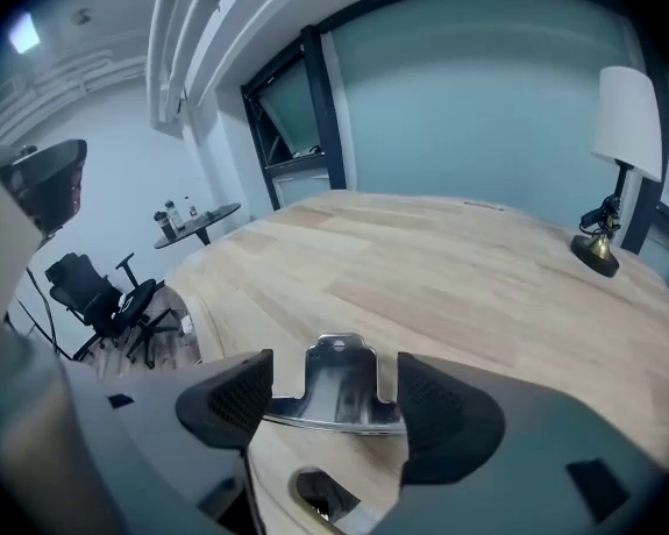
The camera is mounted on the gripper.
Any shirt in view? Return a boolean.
false
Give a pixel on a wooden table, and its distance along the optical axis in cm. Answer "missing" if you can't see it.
(455, 272), 23.5 cm
